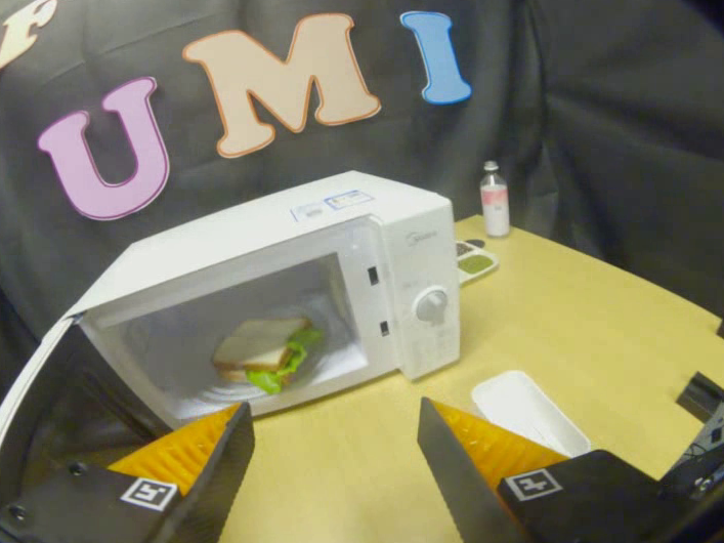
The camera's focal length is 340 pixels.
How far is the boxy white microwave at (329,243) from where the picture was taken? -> About 0.307 m
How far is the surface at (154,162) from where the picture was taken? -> About 0.510 m
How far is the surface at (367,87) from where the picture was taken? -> About 0.597 m
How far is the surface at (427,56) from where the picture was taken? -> About 0.607 m
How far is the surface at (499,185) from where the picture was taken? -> About 0.652 m
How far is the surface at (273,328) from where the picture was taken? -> About 0.434 m
